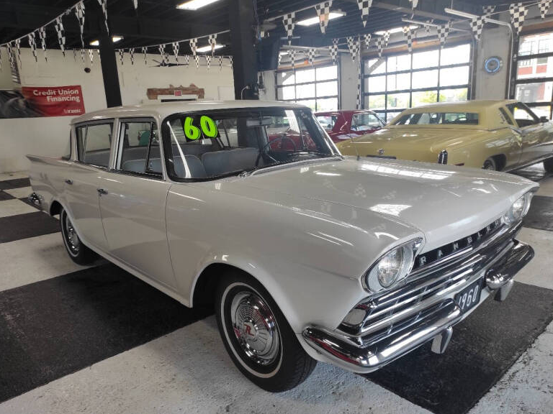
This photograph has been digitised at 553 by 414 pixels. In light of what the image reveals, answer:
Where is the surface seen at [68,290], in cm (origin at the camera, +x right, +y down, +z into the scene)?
(-175, 70, 338)

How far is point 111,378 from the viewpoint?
2.19 m

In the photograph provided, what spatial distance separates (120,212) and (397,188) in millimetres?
1813

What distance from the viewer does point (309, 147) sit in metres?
3.13

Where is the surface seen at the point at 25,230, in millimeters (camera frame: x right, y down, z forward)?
(-3374, 314, 5425)

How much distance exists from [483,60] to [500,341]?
43.6 feet

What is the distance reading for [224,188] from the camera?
2193 millimetres

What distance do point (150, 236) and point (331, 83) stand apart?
1806 centimetres

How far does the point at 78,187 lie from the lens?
3.32 metres

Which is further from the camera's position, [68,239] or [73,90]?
[73,90]

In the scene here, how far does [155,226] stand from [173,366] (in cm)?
82

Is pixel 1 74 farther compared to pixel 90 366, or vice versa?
pixel 1 74

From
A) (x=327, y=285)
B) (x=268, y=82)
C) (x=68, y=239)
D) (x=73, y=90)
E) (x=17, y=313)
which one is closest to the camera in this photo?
(x=327, y=285)

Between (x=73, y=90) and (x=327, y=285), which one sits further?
(x=73, y=90)

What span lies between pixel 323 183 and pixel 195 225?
0.75m

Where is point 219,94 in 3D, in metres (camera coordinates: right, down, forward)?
(-2.39, -4.76, 17.10)

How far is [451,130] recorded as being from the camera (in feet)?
18.9

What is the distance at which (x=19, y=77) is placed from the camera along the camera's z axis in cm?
1207

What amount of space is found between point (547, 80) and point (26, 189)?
1468 centimetres

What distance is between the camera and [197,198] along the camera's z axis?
2.16 metres

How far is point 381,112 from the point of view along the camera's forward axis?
1733 cm

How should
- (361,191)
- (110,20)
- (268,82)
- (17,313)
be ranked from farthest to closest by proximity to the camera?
(268,82) → (110,20) → (17,313) → (361,191)

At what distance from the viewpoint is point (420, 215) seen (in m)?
1.78
